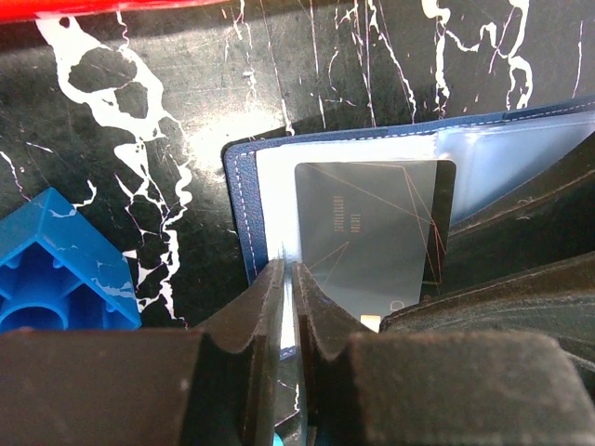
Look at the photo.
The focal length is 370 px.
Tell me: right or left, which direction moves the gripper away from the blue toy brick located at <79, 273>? right
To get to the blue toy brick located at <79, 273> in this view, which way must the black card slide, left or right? left
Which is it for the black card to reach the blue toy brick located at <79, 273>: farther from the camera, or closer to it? closer
